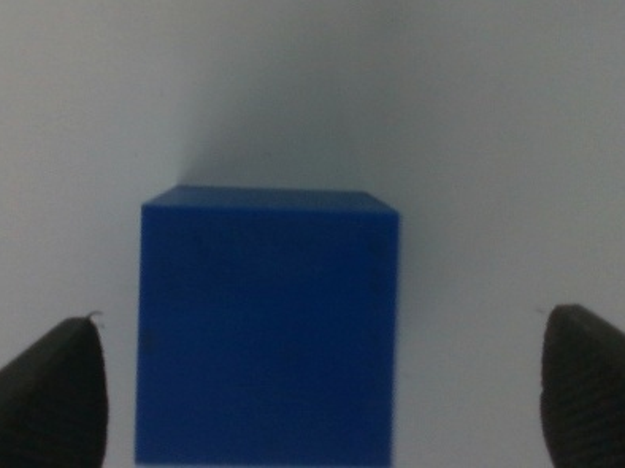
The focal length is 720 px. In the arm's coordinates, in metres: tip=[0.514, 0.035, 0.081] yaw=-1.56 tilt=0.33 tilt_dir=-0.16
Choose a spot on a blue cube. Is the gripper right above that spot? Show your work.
Blue cube: at (268, 326)
Going straight down, the gripper lands at: (315, 316)
Offset right in the image ≈ -0.010 m
Offset up in the image ≈ -0.001 m
Image right, in the arm's axes = (cos(yaw), sin(yaw)) = (cos(-1.56), sin(-1.56)) = (0.011, -1.000)
Image up, in the arm's axes = (-sin(yaw), cos(yaw)) = (1.000, 0.011)
Move = offset right · image right + offset up · image up = -0.010 · (0.011, -1.000) + (-0.001) · (1.000, 0.011) = (-0.001, 0.010) m
Target = tip + move = (0.514, 0.035) + (-0.001, 0.010) = (0.513, 0.045) m
Distance to move = √((-0.001)² + 0.010²) = 0.010 m
Lined up (within 0.02 m)? 0.010 < 0.02, so yes
